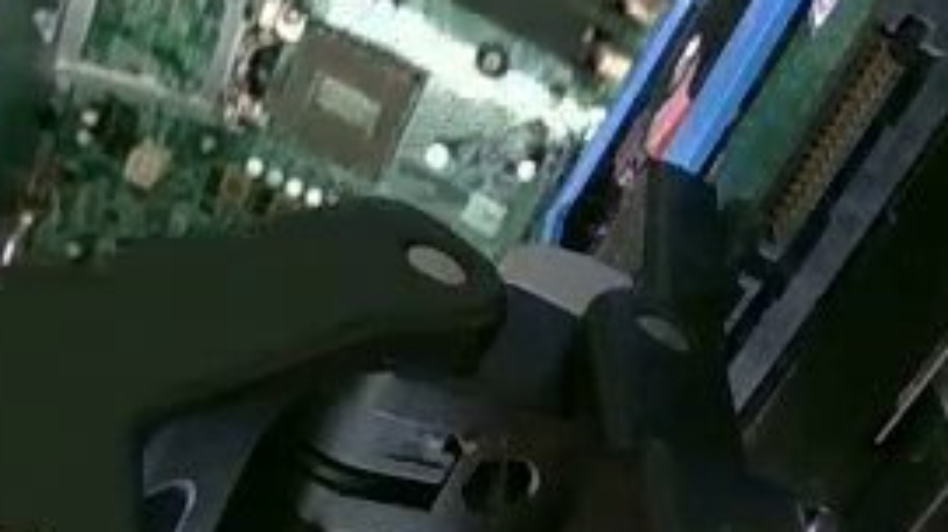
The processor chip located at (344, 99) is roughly 4 cm across.
